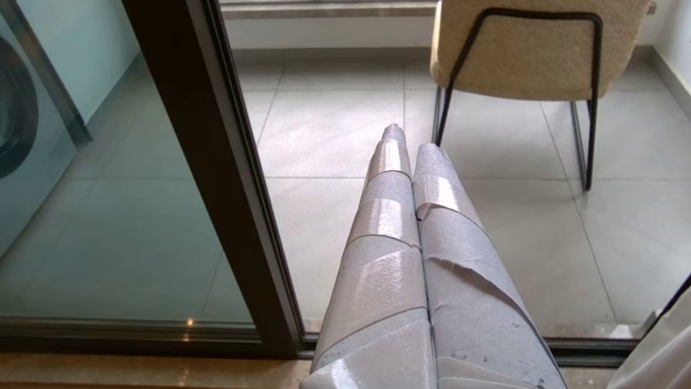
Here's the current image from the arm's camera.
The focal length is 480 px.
**Estimate depth: point (281, 132). Measure in m. Tell me briefly.**
Estimated at 2.02 m.

**Estimate depth: point (364, 20). Measure in m. Tell me briefly.**
Estimated at 2.26 m.

**Estimate depth: point (626, 166). Measure in m. Tell me briefly.**
Estimated at 1.70 m.

